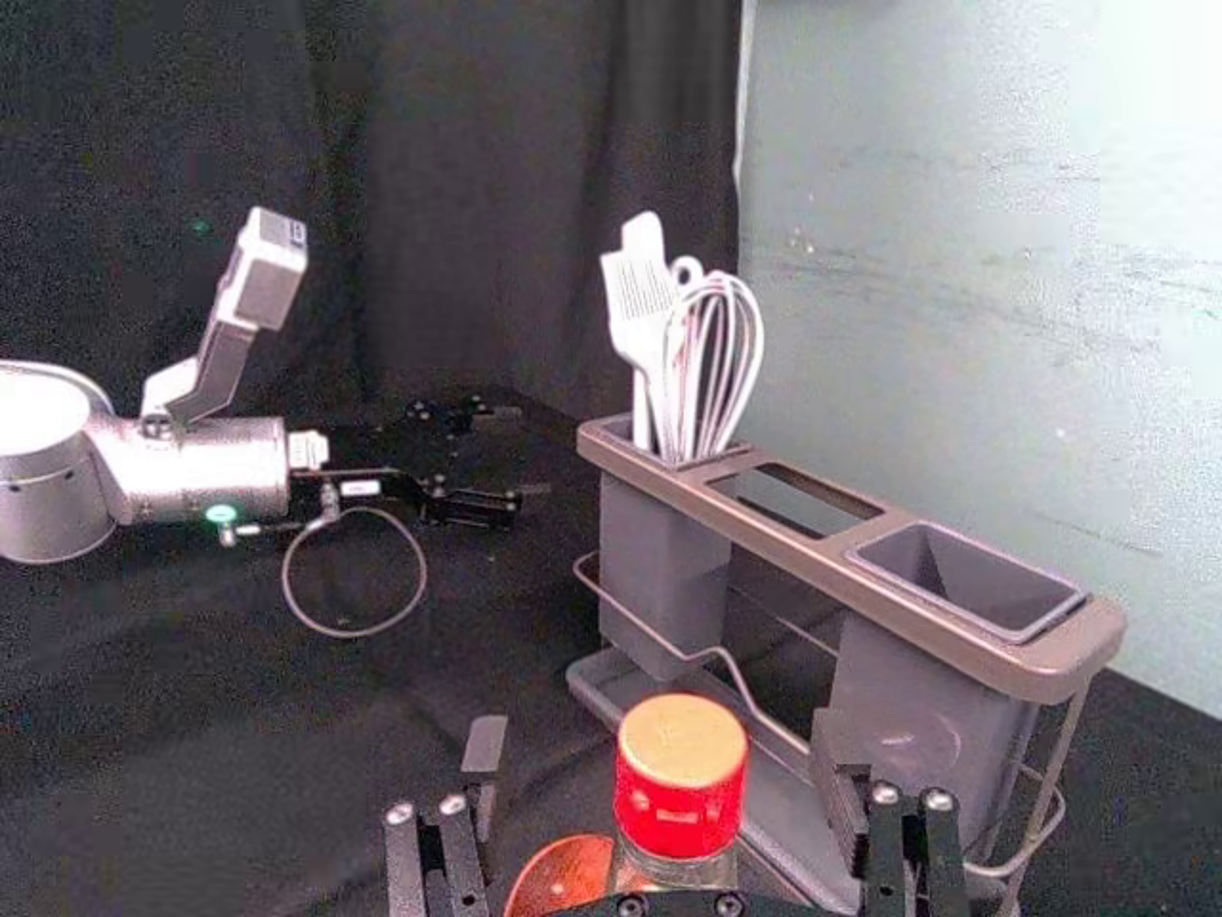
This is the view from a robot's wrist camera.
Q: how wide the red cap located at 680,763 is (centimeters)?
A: 2.7
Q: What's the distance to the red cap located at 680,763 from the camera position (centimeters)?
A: 15.9
